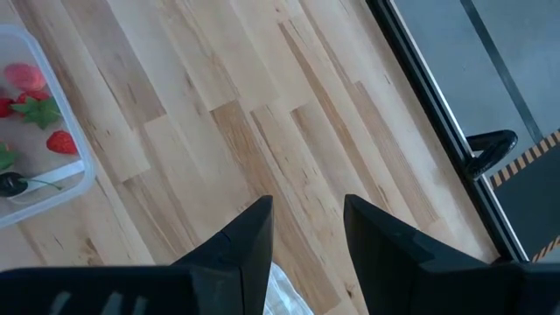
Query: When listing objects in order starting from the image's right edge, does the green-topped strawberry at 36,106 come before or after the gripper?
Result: after
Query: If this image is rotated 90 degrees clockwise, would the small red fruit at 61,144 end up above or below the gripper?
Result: above
